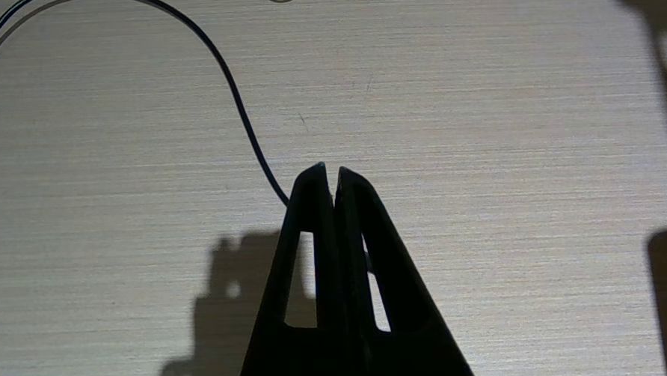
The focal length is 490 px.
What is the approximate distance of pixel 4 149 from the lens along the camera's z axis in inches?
15.47

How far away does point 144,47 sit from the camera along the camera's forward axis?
0.444m

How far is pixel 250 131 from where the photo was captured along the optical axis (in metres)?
0.413

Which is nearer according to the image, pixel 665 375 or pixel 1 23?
pixel 665 375

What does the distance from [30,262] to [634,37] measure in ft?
1.864

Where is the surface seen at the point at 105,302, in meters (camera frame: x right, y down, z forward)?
(-0.173, 0.087, 0.348)

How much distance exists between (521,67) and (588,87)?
0.196 feet

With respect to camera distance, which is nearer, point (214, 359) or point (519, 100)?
point (214, 359)

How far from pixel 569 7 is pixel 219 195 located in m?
0.381

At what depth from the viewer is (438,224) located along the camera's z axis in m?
0.392

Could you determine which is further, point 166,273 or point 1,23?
point 1,23

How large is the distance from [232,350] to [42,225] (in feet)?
0.609

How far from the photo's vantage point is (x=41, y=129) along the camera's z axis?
1.322ft

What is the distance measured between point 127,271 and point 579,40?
45.2cm

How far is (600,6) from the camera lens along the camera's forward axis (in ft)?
1.616

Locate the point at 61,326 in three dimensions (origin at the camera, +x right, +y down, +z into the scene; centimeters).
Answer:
(-20.3, 10.3, 33.9)

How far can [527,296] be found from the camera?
0.372 m

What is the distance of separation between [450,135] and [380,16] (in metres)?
0.140

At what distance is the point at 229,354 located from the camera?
34.0 cm

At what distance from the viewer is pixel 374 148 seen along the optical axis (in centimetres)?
41.6

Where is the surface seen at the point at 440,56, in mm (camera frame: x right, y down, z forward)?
(97, -121, 459)
